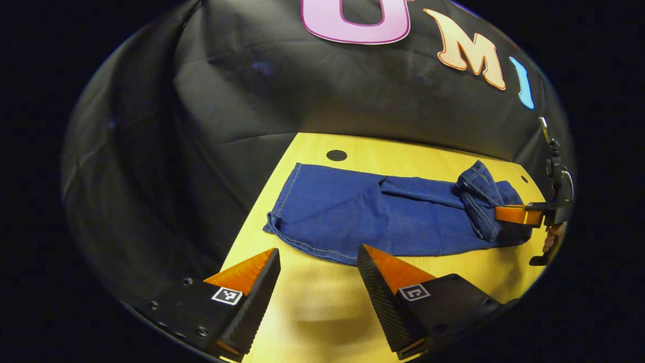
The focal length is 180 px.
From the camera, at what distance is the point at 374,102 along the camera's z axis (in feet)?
1.362

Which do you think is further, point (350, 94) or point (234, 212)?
point (234, 212)

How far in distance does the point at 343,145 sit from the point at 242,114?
33.2 cm

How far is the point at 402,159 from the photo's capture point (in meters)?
0.436

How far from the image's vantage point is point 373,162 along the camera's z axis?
42.4 centimetres

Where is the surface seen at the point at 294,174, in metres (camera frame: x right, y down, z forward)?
(-0.062, -0.016, 0.378)

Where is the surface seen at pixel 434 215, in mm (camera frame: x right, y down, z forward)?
(211, 73, 272)

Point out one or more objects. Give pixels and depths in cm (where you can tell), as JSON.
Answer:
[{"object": "pinched waistband", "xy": [479, 198]}, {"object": "jeans", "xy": [359, 214], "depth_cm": 28.0}]

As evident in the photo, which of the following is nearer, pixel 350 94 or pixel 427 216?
pixel 427 216

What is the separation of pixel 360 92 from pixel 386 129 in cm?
14.7

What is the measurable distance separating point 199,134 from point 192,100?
0.137 meters

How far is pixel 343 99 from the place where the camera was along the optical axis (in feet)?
1.393

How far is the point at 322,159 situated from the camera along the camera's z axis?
0.435 meters

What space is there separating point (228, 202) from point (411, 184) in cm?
66.7

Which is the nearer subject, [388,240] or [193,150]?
[388,240]

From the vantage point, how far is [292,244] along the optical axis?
0.230m

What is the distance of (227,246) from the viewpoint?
2.054 ft

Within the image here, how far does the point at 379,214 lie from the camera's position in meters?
0.271
